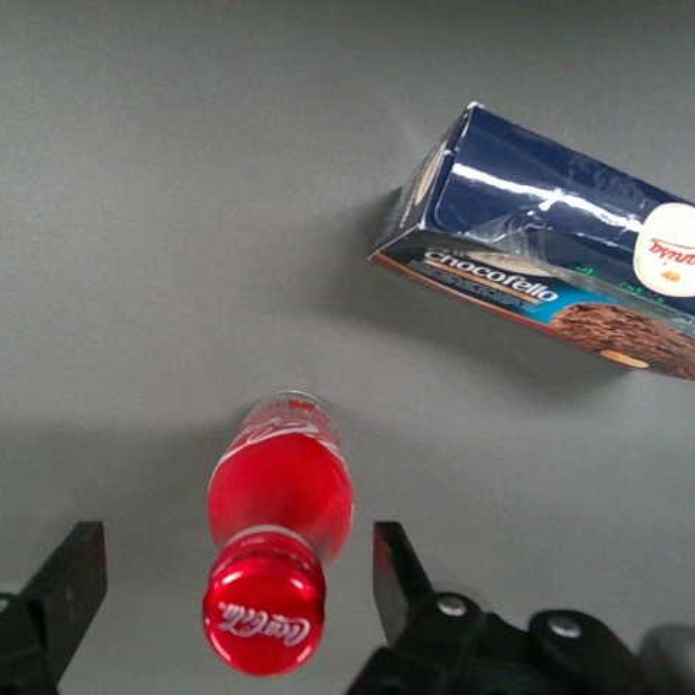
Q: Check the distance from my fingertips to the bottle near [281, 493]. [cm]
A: About 2.1 centimeters
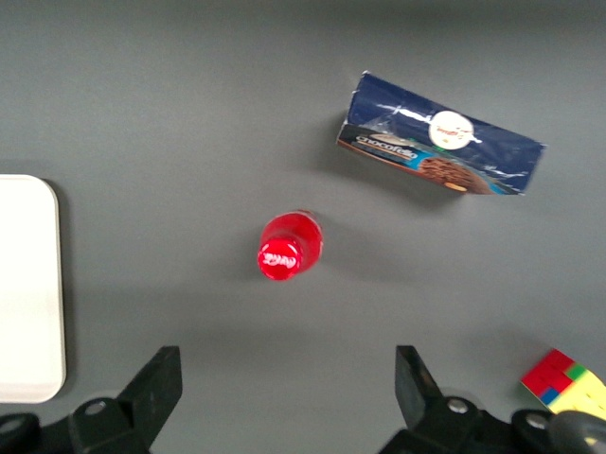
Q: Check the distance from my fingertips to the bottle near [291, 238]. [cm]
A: About 9.4 centimeters
